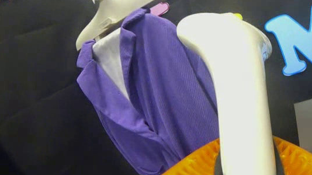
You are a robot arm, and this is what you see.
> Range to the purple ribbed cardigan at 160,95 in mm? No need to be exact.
355
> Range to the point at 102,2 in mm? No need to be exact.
427
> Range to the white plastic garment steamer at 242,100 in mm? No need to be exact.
108
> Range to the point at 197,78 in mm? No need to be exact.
331
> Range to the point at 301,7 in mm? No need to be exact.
551
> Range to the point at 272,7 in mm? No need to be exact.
630
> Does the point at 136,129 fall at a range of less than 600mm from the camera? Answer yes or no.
Yes
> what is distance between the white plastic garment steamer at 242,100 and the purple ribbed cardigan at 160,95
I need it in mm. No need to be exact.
251
